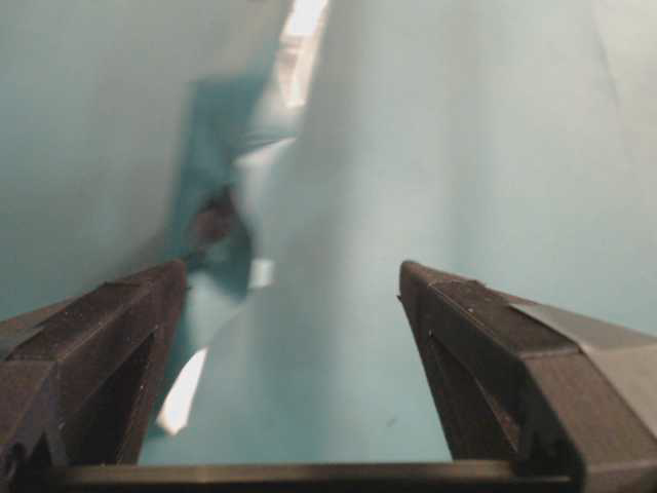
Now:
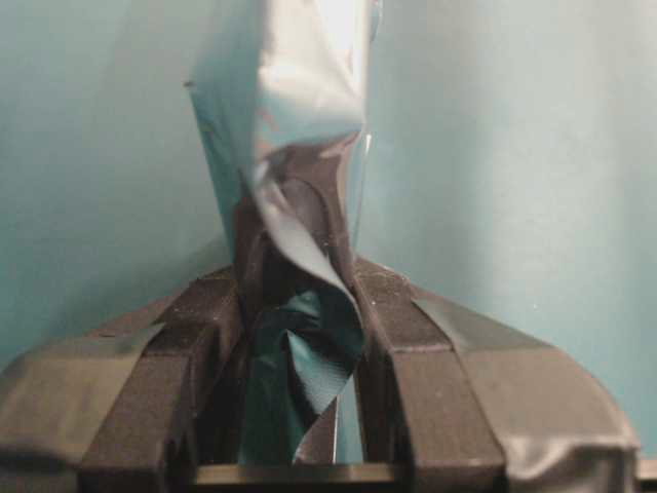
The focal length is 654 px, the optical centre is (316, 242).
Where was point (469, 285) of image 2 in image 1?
[323, 274]
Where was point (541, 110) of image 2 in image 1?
[388, 159]
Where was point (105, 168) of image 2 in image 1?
[51, 165]
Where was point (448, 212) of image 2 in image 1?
[312, 222]
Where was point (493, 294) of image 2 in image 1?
[339, 282]
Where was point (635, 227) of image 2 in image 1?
[447, 246]
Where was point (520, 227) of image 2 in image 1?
[364, 238]
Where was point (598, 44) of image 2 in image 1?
[434, 119]
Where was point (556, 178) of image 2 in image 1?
[394, 207]
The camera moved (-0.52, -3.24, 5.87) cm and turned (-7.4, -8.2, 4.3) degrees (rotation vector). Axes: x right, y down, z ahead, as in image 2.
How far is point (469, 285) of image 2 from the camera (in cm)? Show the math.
Match in image 1: (323, 274)
Lens distortion: small
With the camera's turn undone = (323, 274) rotated by (7.4, 8.2, -4.3) degrees = (417, 185)
Parallax in y = 185 - 285 = -100 px
Pixels from centre = 185 - 242 = -57 px
Depth = (focal length * move down - pixels from centre * move ahead) / parallax = (654 * (-3.24) - (-57) * 5.87) / (-100) = (-2118.96 - (-334.59)) / (-100) = -1784.37 / (-100) = 17.8 cm
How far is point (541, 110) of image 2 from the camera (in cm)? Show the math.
Match in image 1: (388, 159)
Lens distortion: small
With the camera's turn undone = (388, 159) rotated by (7.4, 8.2, -4.3) degrees = (478, 59)
Parallax in x = 478 - 541 = -63 px
Pixels from centre = 478 - 316 = 162 px
Depth = (focal length * move right - pixels from centre * move ahead) / parallax = (654 * (-0.52) - 162 * 5.87) / (-63) = (-340.08 - 950.94) / (-63) = -1291.02 / (-63) = 20.5 cm
